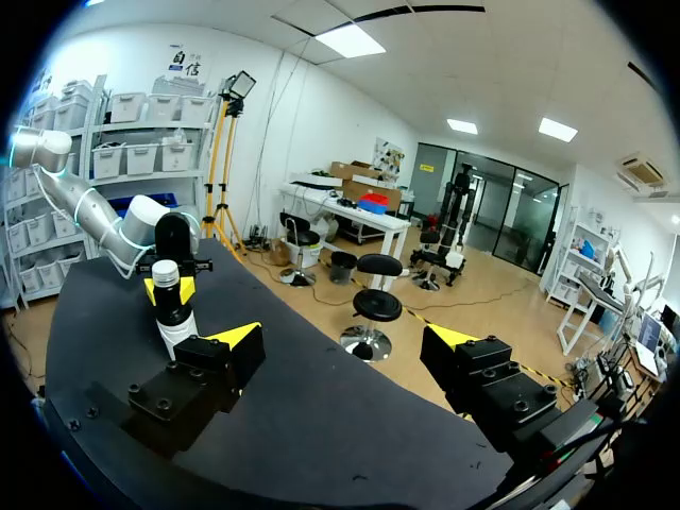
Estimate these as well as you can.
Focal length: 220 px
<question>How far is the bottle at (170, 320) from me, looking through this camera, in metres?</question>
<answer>approx. 0.23 metres</answer>
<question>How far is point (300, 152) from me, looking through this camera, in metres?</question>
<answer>approx. 2.63 metres</answer>
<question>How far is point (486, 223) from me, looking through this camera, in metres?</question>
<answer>approx. 4.19 metres</answer>
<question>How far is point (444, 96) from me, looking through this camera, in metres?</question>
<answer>approx. 2.34 metres</answer>
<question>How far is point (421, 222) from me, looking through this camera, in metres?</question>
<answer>approx. 5.10 metres</answer>
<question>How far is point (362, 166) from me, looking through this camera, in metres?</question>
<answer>approx. 3.50 metres</answer>
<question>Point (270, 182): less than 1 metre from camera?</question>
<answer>no</answer>
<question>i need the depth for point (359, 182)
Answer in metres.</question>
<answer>approx. 3.03 metres</answer>
